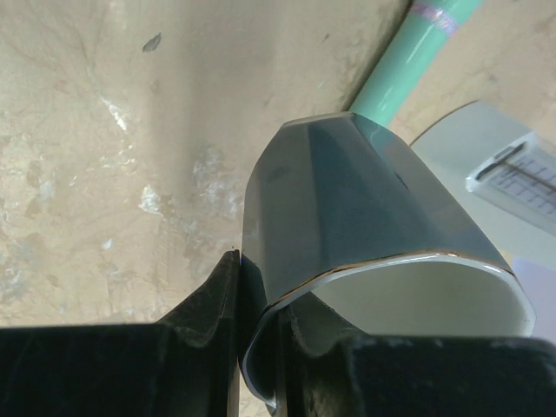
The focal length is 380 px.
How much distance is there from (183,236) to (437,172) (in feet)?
0.787

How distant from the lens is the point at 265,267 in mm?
101

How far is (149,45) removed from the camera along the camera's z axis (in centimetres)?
23.0

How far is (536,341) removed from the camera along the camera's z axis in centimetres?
3.6

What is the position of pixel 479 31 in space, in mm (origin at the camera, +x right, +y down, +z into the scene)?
(178, -156, 341)

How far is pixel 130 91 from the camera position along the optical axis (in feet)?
0.780

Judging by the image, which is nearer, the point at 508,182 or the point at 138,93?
the point at 138,93

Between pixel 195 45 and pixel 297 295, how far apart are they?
20.5cm

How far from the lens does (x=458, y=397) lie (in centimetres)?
3.2

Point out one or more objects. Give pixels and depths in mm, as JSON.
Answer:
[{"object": "mug", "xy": [354, 200], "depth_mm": 106}]

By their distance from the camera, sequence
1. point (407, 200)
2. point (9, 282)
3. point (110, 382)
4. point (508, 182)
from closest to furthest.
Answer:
point (110, 382), point (407, 200), point (9, 282), point (508, 182)

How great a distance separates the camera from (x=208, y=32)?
24.1 centimetres

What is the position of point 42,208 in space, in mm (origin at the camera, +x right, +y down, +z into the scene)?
(-161, 0, 248)

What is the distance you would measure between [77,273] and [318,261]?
0.844 ft

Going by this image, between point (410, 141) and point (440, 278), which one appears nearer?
point (440, 278)

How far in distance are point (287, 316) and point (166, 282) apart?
0.268 meters

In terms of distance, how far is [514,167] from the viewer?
0.335m

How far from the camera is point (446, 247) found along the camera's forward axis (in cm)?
9.3
